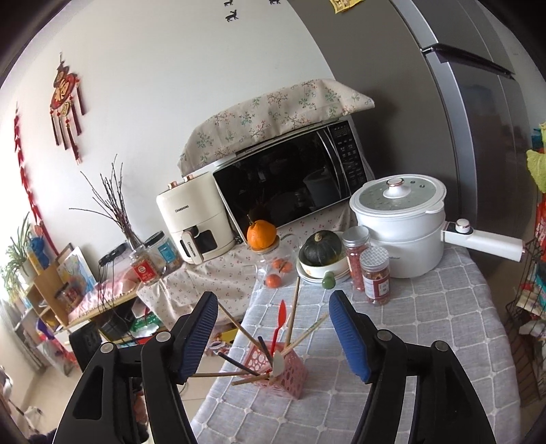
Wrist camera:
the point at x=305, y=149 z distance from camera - 56.4 cm
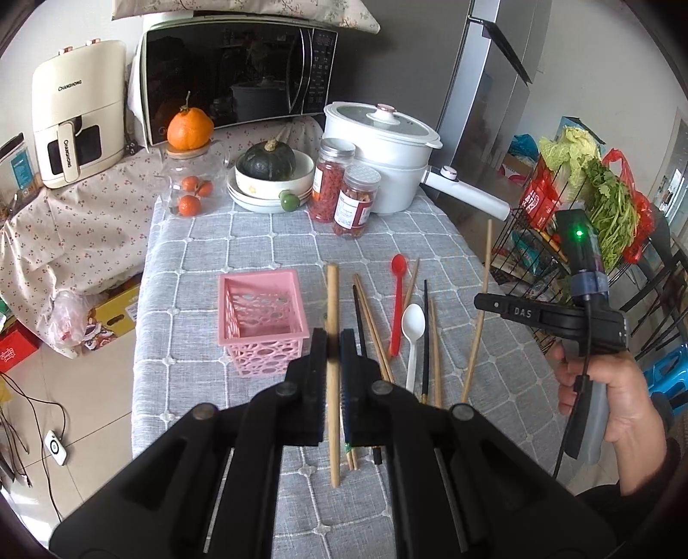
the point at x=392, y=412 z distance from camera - 6.7 cm
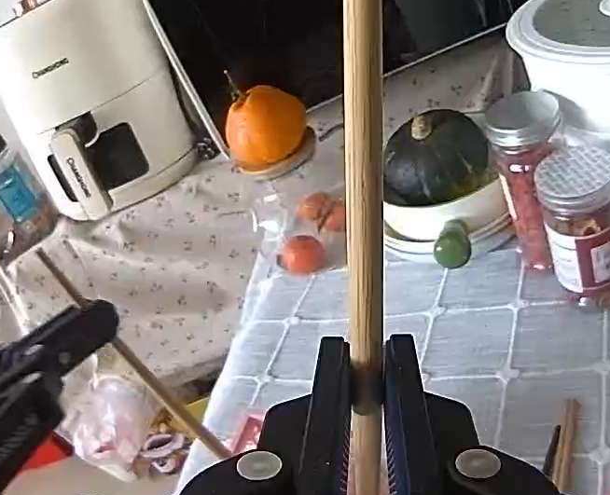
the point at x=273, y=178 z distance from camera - 55.3 cm
